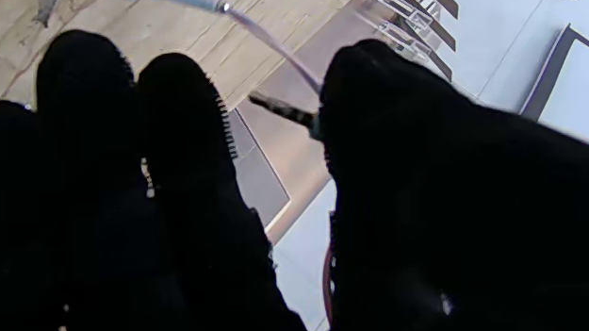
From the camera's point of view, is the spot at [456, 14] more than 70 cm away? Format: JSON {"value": true}
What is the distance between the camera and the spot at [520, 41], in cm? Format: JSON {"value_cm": 89.8}
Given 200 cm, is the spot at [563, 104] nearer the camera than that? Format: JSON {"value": true}
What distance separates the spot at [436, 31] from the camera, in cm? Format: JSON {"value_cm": 84.0}
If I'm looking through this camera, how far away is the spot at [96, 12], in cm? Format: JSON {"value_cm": 20.0}
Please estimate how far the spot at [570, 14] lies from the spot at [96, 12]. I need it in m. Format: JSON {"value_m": 1.001}
